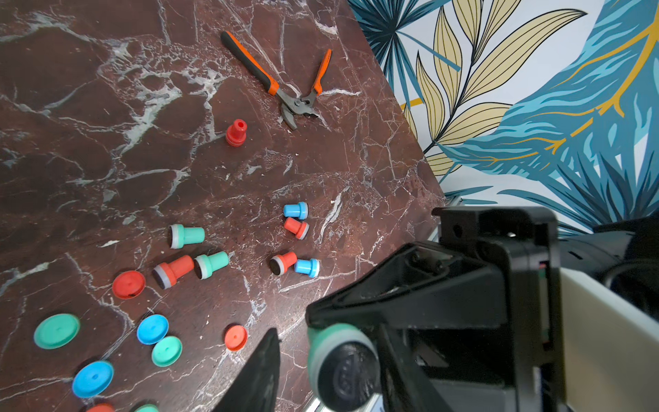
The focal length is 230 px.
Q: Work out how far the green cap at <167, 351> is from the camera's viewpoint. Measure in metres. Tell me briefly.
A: The depth of the green cap at <167, 351> is 0.249 m.
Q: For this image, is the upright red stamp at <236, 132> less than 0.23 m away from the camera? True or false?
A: False
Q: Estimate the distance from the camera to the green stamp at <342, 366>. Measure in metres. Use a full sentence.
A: The range from the camera to the green stamp at <342, 366> is 0.082 m.
